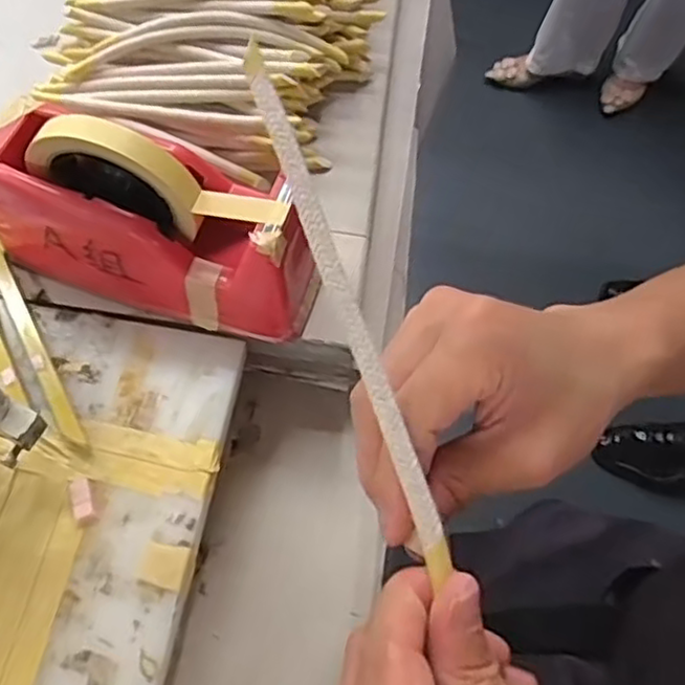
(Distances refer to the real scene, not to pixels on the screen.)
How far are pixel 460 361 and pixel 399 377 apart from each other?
0.027 metres

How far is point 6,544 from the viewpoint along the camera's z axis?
1.211 feet

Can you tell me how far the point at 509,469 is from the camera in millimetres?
284

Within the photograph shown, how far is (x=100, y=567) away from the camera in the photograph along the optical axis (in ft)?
1.218

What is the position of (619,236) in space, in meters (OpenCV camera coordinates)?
(0.528, -0.215, 1.404)

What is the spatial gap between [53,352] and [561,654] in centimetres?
37.0

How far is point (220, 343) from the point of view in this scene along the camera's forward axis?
1.400ft

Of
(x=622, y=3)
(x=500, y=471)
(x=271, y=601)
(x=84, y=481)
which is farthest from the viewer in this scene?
(x=622, y=3)

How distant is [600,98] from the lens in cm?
152.8

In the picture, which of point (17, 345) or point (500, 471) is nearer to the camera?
point (500, 471)

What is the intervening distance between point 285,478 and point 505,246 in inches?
41.15

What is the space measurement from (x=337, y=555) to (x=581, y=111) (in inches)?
53.33

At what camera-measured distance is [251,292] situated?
39.5 cm

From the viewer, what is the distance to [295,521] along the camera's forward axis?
449 mm

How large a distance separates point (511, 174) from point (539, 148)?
95 millimetres

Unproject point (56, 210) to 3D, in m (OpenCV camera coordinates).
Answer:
(-0.160, -0.073, 0.369)

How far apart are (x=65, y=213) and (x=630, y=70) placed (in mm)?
1443

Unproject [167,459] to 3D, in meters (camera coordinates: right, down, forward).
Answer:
(-0.098, 0.062, 0.396)

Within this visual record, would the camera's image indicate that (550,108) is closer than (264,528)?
No

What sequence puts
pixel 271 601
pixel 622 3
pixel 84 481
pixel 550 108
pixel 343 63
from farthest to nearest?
pixel 550 108
pixel 622 3
pixel 343 63
pixel 271 601
pixel 84 481

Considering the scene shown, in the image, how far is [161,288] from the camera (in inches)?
15.95

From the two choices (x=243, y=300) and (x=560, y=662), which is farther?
(x=560, y=662)

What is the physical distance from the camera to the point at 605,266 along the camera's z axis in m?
1.397
